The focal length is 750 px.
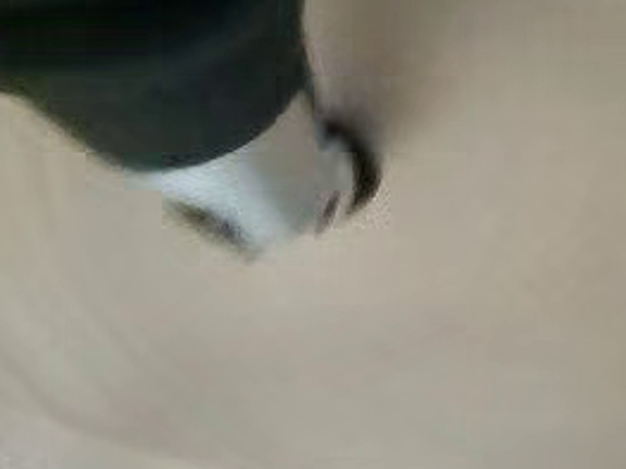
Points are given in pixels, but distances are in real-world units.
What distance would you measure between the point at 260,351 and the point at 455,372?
43 mm

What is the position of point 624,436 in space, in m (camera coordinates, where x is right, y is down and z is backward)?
(0.062, 0.040, -0.147)

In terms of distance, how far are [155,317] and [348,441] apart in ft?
0.170

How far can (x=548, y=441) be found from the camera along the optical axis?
156 millimetres

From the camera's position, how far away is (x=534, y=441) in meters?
0.157

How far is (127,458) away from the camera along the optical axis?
189mm

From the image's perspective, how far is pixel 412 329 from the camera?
0.153 metres

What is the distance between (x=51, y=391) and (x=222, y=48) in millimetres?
128

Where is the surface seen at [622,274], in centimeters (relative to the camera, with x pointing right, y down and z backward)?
(5.4, 0.7, -12.7)

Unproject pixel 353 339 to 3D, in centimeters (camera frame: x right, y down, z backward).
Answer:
(0.9, 2.2, -16.0)

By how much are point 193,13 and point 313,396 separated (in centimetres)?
12.3

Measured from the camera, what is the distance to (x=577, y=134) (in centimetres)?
11.4

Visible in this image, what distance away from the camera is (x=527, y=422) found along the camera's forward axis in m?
0.155

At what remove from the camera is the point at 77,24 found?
64 mm

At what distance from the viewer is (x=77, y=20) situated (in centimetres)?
6.4

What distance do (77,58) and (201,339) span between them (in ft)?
0.370

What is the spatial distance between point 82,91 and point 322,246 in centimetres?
8.4

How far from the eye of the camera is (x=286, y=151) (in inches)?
3.57
